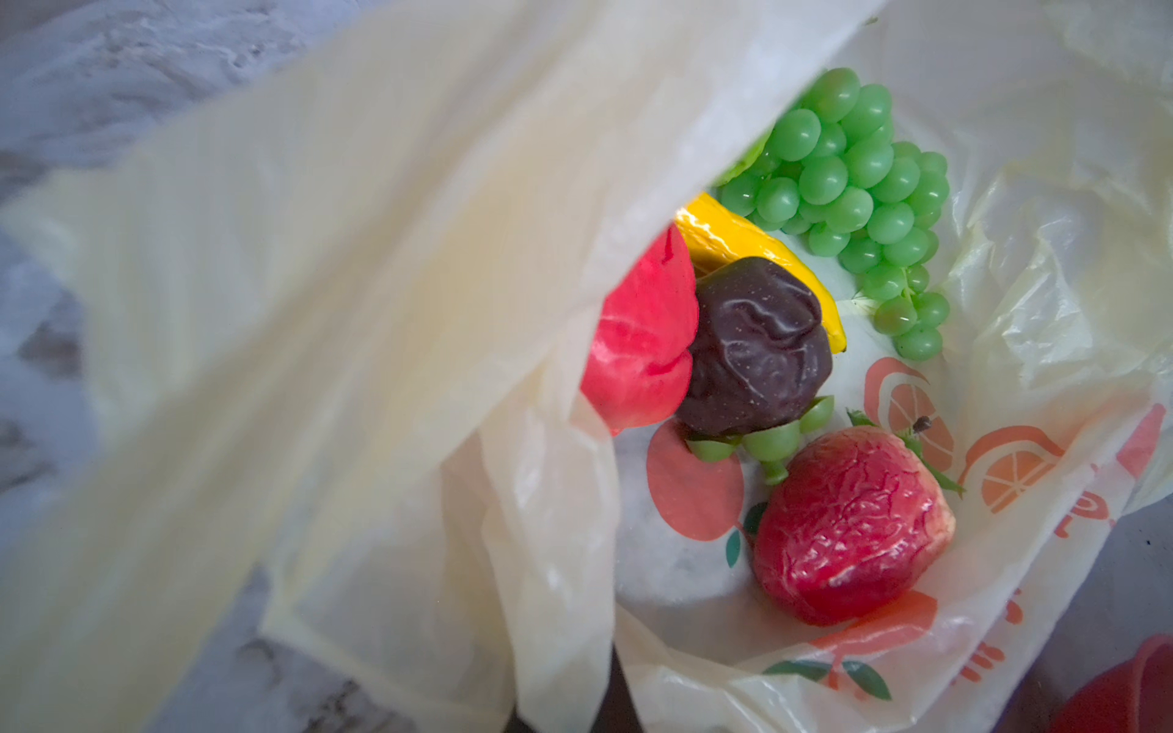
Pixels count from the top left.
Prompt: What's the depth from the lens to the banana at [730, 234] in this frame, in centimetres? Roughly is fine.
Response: 15 cm

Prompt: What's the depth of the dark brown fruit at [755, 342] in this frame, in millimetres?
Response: 117 mm

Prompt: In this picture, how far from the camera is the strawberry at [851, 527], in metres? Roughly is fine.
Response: 0.13 m

